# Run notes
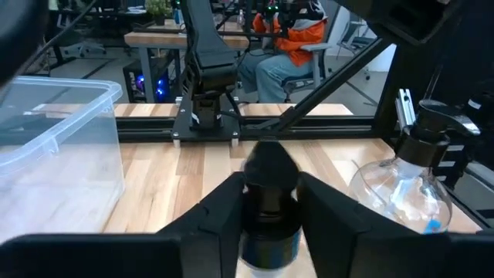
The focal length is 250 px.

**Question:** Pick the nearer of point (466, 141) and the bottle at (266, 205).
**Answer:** The bottle at (266, 205).

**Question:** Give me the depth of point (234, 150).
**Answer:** About 0.455 metres.

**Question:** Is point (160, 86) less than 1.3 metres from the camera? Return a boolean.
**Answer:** False

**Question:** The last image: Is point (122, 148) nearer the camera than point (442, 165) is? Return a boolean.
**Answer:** True

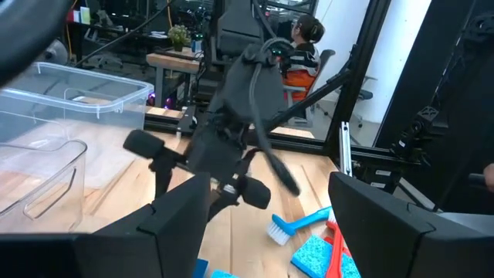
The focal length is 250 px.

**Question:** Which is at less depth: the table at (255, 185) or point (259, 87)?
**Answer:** Point (259, 87).

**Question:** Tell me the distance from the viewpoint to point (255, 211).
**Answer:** About 0.427 metres.

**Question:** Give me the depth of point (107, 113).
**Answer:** About 0.355 metres.

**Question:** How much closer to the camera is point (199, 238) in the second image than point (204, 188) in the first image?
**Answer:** 0.273 metres.

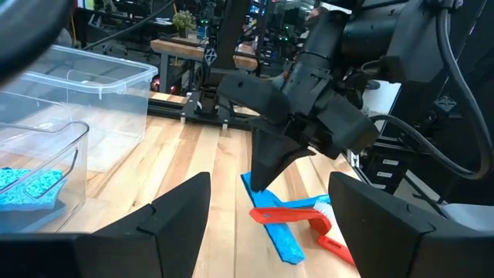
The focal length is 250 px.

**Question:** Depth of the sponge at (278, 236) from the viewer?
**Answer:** About 0.340 metres.

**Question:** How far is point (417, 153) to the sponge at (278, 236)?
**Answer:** About 0.561 metres.

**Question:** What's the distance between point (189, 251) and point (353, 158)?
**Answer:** About 0.581 metres.

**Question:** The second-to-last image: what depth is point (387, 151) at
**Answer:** About 0.749 metres.

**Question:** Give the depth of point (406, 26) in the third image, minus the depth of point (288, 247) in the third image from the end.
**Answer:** 0.087 metres.

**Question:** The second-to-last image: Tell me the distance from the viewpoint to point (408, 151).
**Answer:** About 0.707 metres.

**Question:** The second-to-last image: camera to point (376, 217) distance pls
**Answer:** About 0.073 metres.

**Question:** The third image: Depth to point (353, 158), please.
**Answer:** About 0.596 metres.

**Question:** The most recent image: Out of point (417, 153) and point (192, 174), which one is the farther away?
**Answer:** Point (417, 153).

